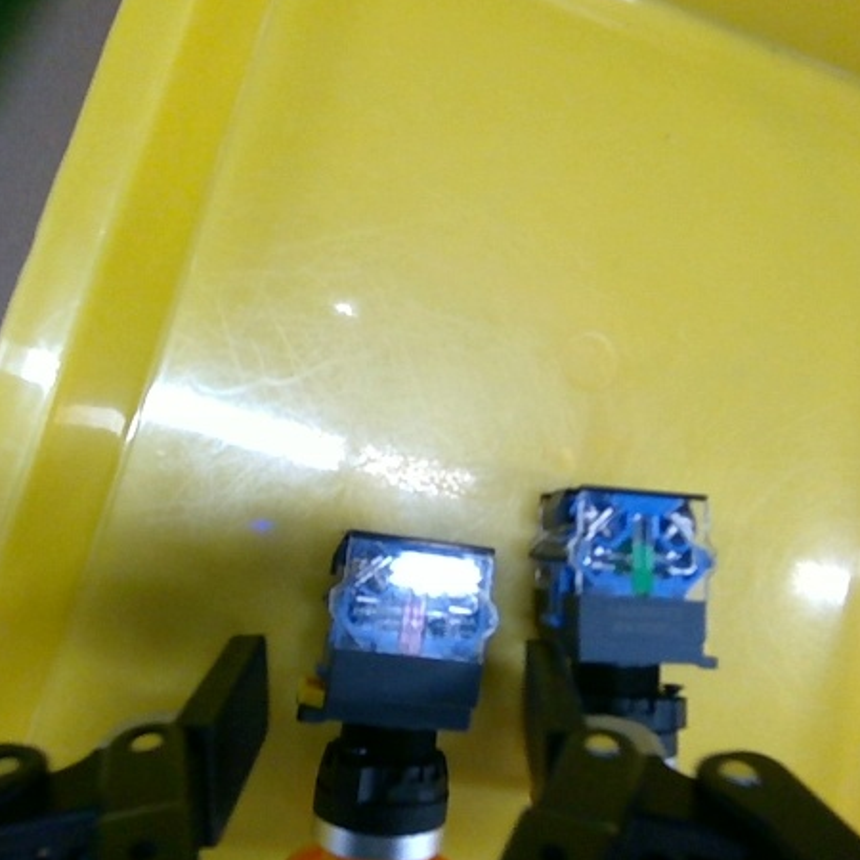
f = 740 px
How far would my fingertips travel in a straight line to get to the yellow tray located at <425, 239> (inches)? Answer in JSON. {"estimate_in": 4}
